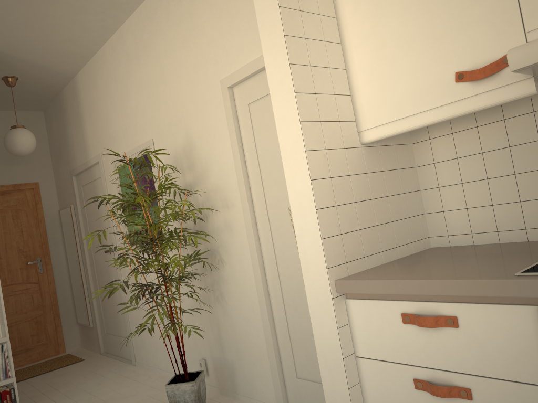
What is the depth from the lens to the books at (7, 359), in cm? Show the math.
Edges: (5, 343), (7, 378)
Real size across the line of sight ~ 26.5 cm
Apparent size = sqrt((7 - 5)**2 + (378 - 343)**2) = 35 px
Focal length ~ 470 px
Depth = focal length * real size / apparent size = 470 * 26.5 / 35 = 355.9 cm
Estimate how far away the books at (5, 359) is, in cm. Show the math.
Edges: (3, 343), (6, 378)
Real size across the line of sight ~ 27.0 cm
Apparent size = sqrt((6 - 3)**2 + (378 - 343)**2) = 35 px
Depth = focal length * real size / apparent size = 470 * 27.0 / 35 = 362.6 cm
